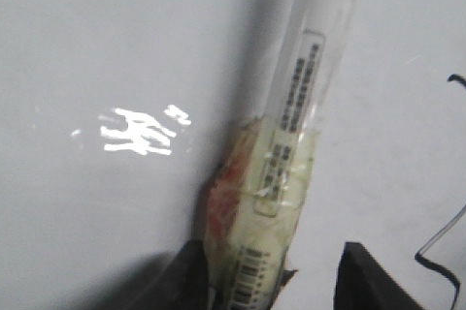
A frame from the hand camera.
shift to point the gripper at the marker seen at column 257, row 195: Left 0.4cm, up 2.2cm.
the marker seen at column 257, row 195 z-depth: 10.9cm.
